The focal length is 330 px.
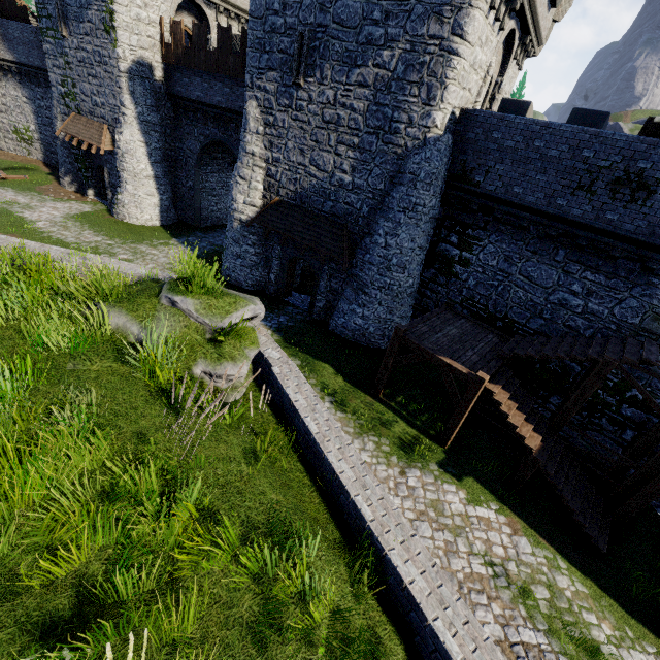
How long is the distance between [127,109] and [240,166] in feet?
35.1

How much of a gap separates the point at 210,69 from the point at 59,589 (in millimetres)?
24356

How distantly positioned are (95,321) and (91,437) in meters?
2.65

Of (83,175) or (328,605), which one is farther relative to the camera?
(83,175)

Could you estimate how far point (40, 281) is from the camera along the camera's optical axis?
21.9 feet

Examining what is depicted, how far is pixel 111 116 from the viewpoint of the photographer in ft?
71.3

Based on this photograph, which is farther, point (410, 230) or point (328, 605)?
point (410, 230)

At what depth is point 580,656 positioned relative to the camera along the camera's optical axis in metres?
7.03

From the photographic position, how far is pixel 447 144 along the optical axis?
12.4 metres

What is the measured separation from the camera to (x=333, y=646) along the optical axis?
10.4ft

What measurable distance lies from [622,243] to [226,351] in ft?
41.2

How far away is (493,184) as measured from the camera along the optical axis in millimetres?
12508

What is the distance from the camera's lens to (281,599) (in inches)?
126

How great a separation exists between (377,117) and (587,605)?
53.6 feet

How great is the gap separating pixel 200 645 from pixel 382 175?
14344 mm

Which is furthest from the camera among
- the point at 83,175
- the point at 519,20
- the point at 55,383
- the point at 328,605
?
the point at 83,175

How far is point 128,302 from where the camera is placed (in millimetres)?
6223

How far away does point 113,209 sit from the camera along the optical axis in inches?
943

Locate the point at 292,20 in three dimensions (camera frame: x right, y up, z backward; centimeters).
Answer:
(-151, 1247, -1328)

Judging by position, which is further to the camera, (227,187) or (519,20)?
(227,187)

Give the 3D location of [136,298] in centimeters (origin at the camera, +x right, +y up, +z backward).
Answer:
(-371, 60, -632)

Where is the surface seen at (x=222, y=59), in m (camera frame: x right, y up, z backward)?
(-6.08, 15.27, -18.61)

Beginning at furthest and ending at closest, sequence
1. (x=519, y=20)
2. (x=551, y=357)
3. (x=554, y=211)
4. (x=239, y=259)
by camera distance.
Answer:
(x=239, y=259) > (x=519, y=20) > (x=554, y=211) > (x=551, y=357)
